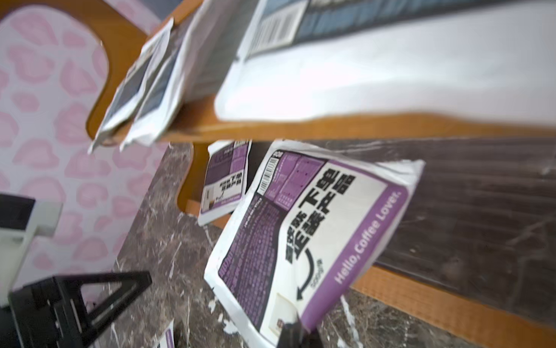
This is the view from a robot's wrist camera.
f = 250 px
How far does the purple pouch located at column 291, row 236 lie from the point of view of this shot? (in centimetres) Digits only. 11.1
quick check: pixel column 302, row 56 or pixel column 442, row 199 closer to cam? pixel column 302, row 56
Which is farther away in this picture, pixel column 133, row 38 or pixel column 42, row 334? pixel column 133, row 38
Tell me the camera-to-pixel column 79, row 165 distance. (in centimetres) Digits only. 60.8
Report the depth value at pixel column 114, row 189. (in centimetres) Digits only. 64.8
